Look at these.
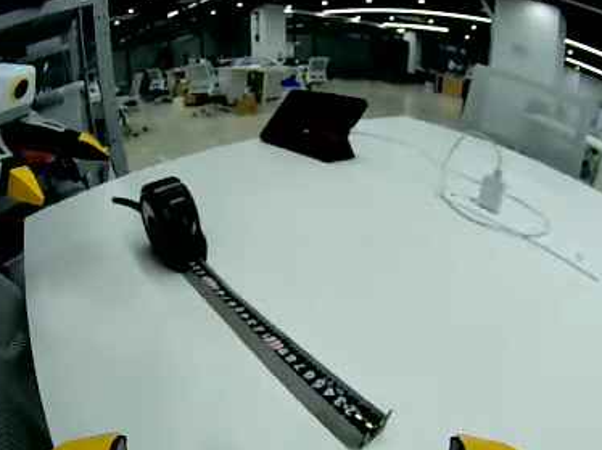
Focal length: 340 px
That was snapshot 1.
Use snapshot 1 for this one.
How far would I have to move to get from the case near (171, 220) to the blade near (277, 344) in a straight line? 17.1 cm.
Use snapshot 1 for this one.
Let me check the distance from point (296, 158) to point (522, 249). 41.6 cm.
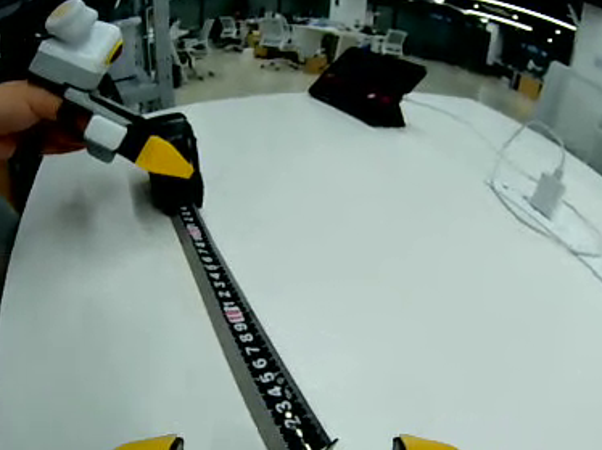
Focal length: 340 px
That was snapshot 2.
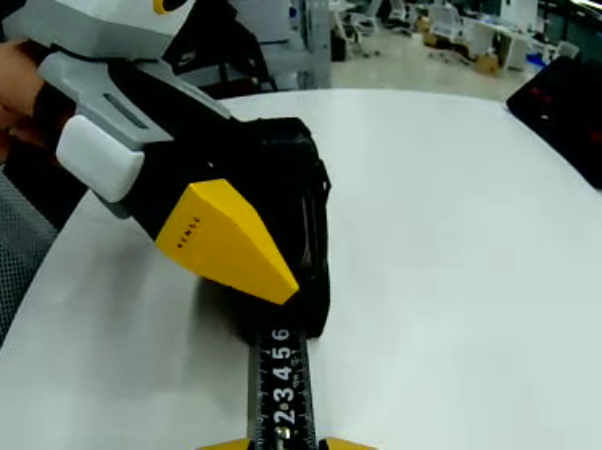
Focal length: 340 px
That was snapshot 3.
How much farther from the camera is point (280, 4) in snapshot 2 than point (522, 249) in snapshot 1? 450.0 cm.
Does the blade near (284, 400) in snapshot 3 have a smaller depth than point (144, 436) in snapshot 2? Yes.
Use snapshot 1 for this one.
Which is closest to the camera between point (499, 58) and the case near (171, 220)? The case near (171, 220).
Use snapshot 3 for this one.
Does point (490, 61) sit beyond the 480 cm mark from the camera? No.
